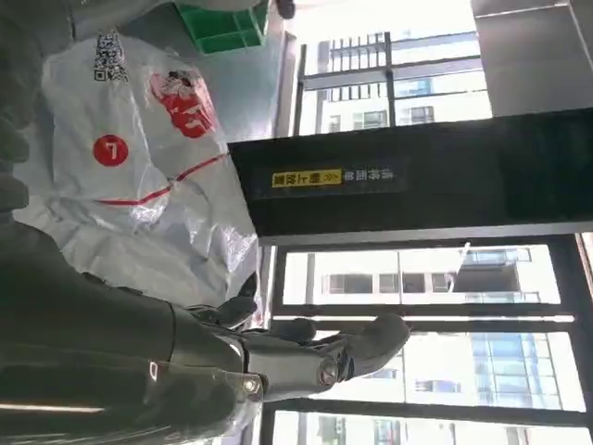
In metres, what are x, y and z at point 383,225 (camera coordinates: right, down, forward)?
(0.103, 0.004, 0.471)

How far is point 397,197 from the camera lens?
1.560 feet

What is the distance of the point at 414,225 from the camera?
46.1 cm

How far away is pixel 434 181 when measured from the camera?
0.469 meters

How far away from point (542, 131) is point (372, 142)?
0.194m

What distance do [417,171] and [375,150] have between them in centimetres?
5.8

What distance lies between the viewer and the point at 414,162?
48.1 centimetres

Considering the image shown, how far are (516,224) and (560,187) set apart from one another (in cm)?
6.1

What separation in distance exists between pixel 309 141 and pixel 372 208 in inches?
5.00

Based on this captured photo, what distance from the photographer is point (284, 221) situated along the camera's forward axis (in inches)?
20.09

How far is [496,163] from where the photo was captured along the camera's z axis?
45.4 centimetres

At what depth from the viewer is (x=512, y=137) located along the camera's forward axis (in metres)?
0.457

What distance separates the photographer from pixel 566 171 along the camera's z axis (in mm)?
432

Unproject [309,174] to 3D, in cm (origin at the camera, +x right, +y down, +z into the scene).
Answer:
(1.8, -6.1, 51.8)

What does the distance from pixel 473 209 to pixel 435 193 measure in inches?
1.80

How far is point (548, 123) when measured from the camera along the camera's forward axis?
0.450 meters

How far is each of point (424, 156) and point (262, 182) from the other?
0.209 metres

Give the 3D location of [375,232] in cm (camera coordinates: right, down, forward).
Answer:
(9.4, 1.2, 47.3)
